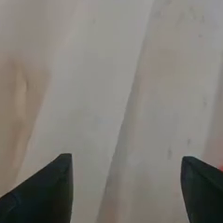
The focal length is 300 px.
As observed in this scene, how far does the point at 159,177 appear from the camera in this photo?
0.520 ft

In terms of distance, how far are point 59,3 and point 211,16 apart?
92mm

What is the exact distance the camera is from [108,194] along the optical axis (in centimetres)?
15.3

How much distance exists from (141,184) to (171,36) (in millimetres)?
87

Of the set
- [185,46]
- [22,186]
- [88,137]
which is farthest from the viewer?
[185,46]

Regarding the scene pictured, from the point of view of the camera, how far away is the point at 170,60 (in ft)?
0.575

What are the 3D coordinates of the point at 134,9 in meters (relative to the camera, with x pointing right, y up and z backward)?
(0.014, 0.060, -0.179)

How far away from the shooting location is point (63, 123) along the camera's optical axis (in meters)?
0.157

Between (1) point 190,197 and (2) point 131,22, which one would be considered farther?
(2) point 131,22

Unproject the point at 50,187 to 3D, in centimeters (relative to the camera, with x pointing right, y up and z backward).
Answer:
(-1.6, -2.0, -7.8)

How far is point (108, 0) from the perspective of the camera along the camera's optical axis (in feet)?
0.585

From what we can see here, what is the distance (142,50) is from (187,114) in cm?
4.4

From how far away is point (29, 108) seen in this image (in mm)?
156

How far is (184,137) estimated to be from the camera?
166 millimetres

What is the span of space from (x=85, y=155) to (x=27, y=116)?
3.6cm

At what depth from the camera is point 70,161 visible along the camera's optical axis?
10.3cm

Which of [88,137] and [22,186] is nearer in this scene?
[22,186]

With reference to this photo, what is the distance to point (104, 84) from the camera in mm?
166

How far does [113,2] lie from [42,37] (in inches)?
1.85

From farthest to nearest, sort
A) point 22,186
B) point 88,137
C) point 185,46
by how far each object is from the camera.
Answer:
point 185,46
point 88,137
point 22,186

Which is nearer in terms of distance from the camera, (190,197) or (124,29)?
(190,197)

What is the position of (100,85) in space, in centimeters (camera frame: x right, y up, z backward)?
(-0.6, 1.4, -16.5)
